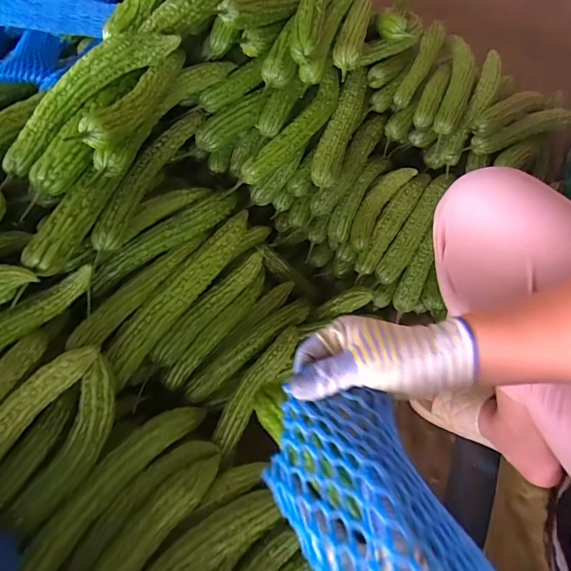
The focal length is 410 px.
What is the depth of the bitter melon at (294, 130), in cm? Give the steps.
Edges: (338, 74), (243, 183)
Physical span ≈ 24.8 cm
Span in pixels = √((338 − 243)² + (183 − 74)²) = 145 px
Depth = focal length × physical span / span in pixels = 410 × 24.8 / 145 = 70.1 cm
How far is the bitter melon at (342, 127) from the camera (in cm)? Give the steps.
Edges: (366, 70), (316, 186)
Physical span ≈ 22.8 cm
Span in pixels = √((366 − 316)² + (186 − 70)²) = 126 px
Depth = focal length × physical span / span in pixels = 410 × 22.8 / 126 = 74.2 cm
